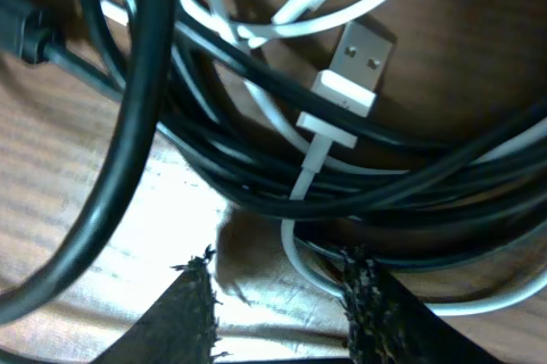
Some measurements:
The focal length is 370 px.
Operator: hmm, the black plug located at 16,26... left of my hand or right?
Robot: left
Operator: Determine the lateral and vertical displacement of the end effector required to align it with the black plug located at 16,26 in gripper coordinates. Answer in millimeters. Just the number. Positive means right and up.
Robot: (-64, 63)
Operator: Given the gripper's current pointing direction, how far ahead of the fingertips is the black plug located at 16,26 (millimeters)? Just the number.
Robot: 26
